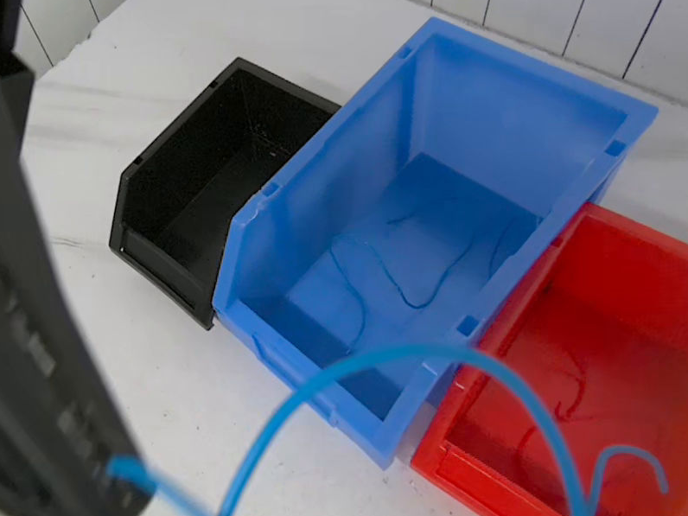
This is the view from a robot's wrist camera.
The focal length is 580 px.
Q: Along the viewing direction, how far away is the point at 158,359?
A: 0.441 m
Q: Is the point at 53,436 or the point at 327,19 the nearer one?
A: the point at 53,436
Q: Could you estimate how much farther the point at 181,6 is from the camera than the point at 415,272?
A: 0.192 m
